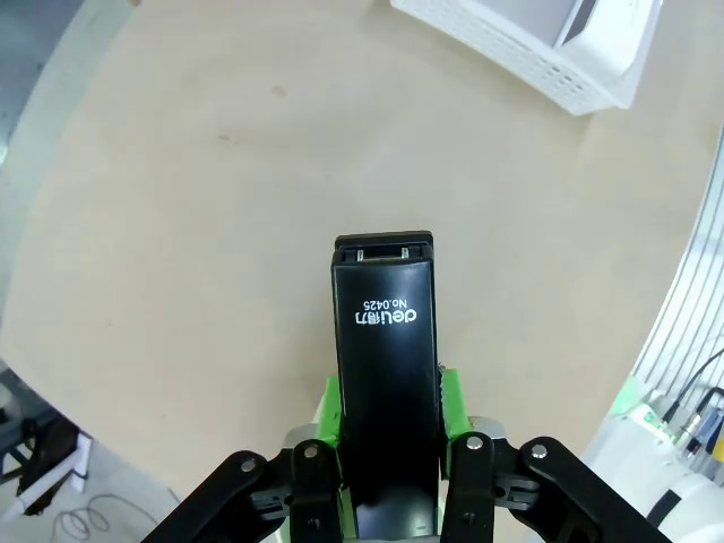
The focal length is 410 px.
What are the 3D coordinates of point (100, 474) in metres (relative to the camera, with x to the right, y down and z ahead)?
(-1.001, 0.749, 1.210)

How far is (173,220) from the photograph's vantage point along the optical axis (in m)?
0.315

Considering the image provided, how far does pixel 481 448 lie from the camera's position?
3.97 inches

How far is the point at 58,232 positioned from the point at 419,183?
0.335m

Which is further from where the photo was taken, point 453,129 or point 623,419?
point 623,419

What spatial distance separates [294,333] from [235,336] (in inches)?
1.96

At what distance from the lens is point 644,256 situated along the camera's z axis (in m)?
0.328

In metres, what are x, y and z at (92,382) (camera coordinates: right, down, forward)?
(-0.260, 0.101, 0.326)

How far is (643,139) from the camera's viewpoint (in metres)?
0.316

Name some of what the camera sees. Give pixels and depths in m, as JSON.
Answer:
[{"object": "black stapler", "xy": [385, 339], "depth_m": 0.112}]

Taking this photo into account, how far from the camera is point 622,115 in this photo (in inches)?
12.39

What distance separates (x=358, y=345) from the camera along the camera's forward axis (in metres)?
0.113

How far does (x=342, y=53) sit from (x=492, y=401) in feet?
1.060

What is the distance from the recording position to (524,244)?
32.4cm

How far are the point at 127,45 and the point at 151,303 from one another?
0.809ft

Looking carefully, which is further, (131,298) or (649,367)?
(649,367)

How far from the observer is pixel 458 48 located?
0.307 m

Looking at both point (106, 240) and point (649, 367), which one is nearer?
point (106, 240)
